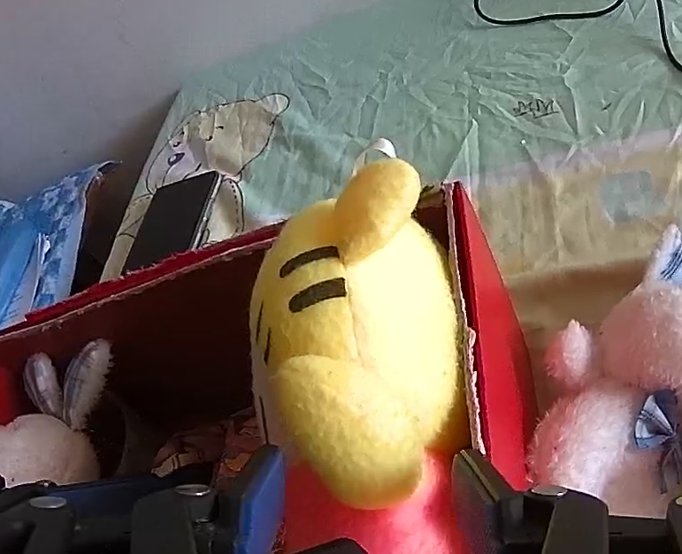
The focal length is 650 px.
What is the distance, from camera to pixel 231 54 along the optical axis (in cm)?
68.6

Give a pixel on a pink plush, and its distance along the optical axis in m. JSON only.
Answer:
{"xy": [655, 379], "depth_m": 0.226}

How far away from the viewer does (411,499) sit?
0.574 ft

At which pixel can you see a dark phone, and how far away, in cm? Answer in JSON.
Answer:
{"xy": [181, 216], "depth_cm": 53.1}

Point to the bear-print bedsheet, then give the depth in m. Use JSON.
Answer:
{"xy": [548, 79], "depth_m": 0.453}

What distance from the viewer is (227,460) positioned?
1.030ft

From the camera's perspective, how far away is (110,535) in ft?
0.28

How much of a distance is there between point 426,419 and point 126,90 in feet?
2.21

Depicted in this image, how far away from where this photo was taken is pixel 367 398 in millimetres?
169

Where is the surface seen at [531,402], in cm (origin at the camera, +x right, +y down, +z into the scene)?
(8.2, 5.4, 27.4)

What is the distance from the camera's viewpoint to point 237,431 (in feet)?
1.06

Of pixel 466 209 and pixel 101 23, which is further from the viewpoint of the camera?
pixel 101 23

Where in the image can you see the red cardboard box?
(491, 308)

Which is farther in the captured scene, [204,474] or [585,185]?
[585,185]

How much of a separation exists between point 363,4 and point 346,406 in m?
0.55

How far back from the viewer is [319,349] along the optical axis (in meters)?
0.18

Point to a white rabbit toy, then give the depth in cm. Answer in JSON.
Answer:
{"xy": [35, 441], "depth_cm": 29.0}

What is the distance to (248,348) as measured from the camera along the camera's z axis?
1.048ft

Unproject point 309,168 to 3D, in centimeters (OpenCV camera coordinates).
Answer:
(-2.5, -8.5, 51.0)

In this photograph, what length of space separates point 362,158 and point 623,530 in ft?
1.34

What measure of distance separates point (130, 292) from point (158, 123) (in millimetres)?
525

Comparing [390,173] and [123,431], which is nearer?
[390,173]

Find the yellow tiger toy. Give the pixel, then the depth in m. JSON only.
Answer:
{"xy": [363, 335], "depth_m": 0.178}
